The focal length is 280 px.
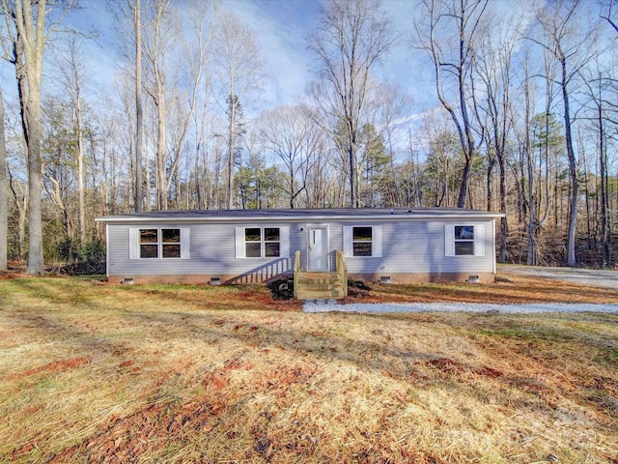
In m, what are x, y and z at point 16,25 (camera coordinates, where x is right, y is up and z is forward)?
(-10.70, 7.55, 10.29)

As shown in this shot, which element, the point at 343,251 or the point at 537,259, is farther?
the point at 537,259

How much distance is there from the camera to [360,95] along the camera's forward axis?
1805 centimetres

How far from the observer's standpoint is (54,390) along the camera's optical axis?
2451 mm

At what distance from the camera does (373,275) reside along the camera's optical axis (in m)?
9.91

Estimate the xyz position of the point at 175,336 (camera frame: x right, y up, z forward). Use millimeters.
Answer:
(-1838, -1440, 3861)

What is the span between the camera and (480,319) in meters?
5.10

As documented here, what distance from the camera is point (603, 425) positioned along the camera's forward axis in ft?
6.82

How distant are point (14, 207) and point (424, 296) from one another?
26.5 meters

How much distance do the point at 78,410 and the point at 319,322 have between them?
3.27 m

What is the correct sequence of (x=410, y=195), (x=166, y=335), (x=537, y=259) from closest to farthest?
(x=166, y=335) → (x=537, y=259) → (x=410, y=195)

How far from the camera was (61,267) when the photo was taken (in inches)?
497

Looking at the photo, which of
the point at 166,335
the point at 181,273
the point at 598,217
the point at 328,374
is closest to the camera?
the point at 328,374

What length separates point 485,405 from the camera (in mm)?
2297

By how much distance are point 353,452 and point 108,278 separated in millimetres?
10818

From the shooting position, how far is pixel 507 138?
63.3 feet

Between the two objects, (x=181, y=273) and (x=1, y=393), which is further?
(x=181, y=273)

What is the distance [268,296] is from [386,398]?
5.95 m

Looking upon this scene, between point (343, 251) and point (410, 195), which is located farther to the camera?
point (410, 195)

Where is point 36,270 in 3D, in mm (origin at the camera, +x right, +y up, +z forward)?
(-9840, -1376, 10133)

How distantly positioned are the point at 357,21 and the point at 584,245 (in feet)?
75.9

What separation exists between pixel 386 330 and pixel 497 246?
66.4 feet

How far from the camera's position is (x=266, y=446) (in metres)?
1.83
